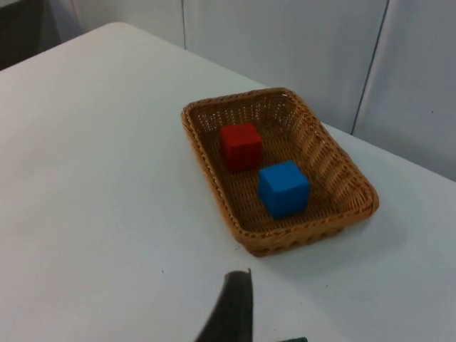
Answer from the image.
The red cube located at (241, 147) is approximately 2.5 inches in width.
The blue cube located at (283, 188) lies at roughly 21.8 inches from the camera.
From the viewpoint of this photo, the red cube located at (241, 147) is 24.3 inches away.
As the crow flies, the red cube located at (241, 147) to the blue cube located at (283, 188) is 4.0 inches.
